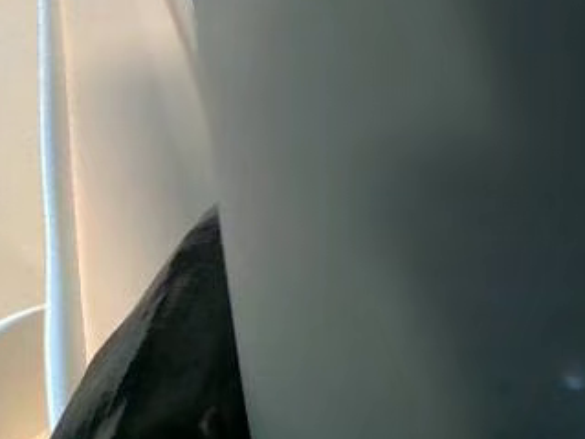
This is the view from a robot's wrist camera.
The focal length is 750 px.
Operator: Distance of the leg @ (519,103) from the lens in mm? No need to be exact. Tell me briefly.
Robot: Depth: 47 millimetres.
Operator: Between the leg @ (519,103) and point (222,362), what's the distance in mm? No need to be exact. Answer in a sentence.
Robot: It's about 33 millimetres.
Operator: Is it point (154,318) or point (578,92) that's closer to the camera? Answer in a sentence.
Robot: That's point (578,92).
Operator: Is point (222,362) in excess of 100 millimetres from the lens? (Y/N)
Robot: N
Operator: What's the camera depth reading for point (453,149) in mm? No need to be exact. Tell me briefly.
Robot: About 50 millimetres from the camera.
